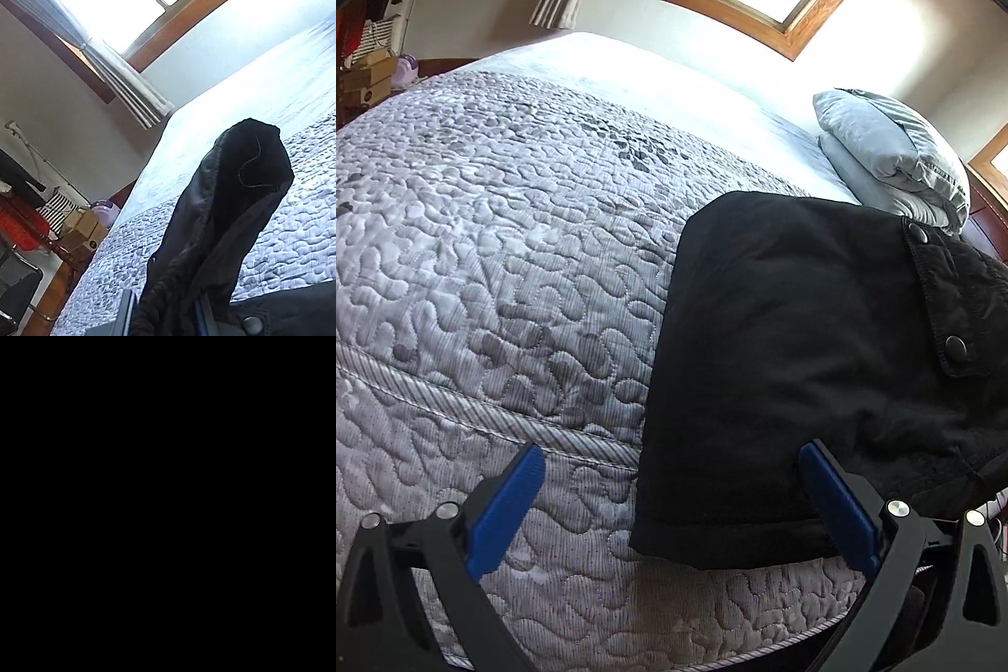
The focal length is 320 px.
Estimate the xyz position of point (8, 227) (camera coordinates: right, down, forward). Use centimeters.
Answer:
(-113.6, 38.9, 205.9)

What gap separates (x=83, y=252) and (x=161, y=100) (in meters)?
1.370

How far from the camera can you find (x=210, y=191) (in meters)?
0.126

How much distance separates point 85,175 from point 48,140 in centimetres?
46.7

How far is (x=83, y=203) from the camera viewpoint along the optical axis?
2.884m

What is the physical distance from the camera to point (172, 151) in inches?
50.34

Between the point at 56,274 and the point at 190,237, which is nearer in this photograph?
the point at 190,237

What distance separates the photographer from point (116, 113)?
2458mm

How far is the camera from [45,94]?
2477 millimetres

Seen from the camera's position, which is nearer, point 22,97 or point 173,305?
point 173,305

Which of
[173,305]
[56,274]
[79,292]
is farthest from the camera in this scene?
[56,274]

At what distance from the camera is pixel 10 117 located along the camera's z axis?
8.486ft

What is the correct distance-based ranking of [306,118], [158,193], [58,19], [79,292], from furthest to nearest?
[58,19], [158,193], [79,292], [306,118]

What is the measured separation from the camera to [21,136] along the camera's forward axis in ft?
8.509

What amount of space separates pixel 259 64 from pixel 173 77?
0.916 meters

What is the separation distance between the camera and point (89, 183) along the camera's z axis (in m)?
2.894

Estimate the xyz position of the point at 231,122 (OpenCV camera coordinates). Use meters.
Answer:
(0.215, -0.160, 1.073)

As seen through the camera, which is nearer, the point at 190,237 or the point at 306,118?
the point at 190,237

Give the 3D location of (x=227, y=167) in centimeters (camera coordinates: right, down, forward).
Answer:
(2.4, -0.1, 13.1)

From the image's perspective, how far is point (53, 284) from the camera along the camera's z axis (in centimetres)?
235.3

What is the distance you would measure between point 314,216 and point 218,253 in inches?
14.28

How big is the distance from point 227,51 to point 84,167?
5.204 ft

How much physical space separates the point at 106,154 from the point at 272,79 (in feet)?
6.011
